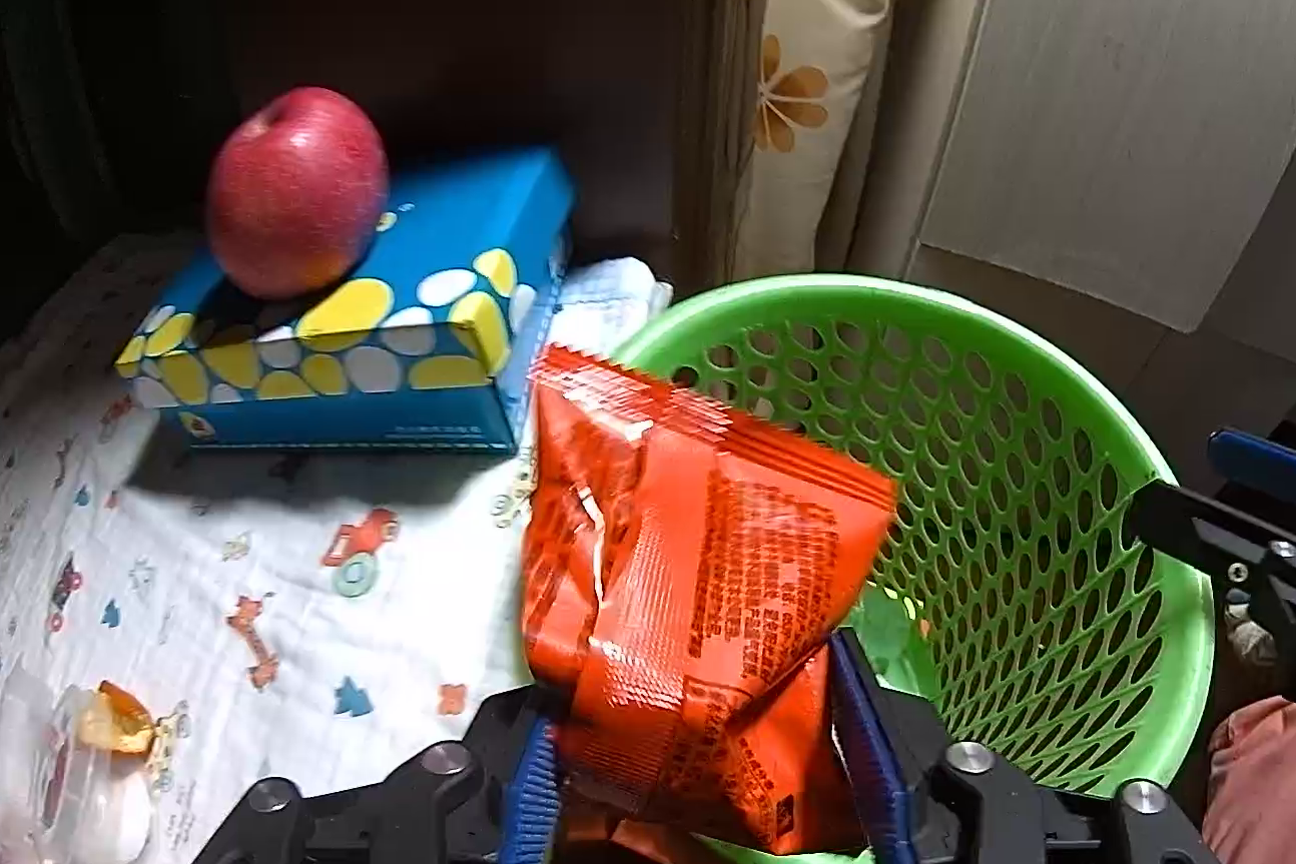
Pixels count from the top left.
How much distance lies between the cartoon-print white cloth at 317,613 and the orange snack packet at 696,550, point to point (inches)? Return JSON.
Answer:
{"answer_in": 8.0}
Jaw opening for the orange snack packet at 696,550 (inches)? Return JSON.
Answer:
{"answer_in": 2.2}
